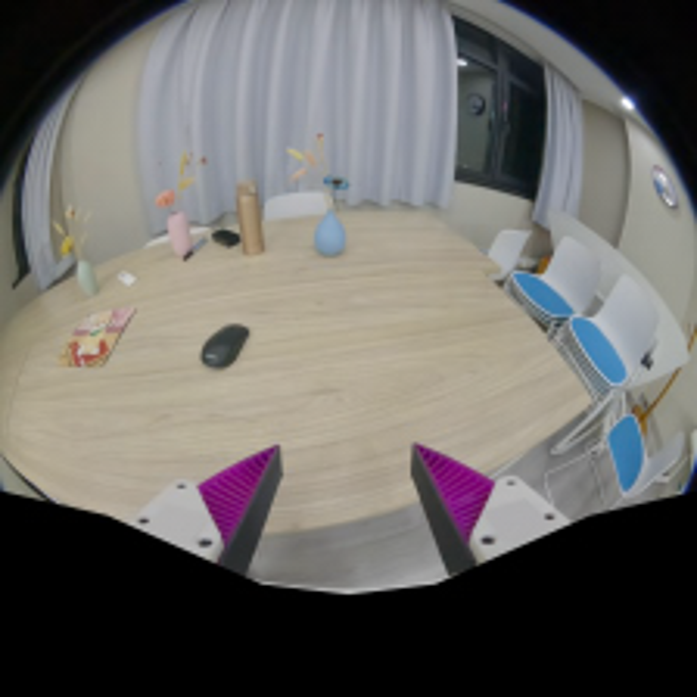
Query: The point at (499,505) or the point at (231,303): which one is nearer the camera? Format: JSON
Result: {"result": "point at (499,505)"}
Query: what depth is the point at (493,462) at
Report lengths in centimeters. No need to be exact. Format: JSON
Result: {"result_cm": 32}
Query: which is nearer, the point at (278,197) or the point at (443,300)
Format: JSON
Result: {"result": "point at (443,300)"}
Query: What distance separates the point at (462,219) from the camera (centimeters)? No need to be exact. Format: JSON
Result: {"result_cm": 167}
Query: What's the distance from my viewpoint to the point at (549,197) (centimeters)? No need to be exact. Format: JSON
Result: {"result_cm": 146}
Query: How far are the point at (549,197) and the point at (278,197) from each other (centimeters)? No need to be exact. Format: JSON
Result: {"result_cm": 204}
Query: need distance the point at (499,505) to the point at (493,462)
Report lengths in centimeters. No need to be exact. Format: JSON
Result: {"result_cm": 31}
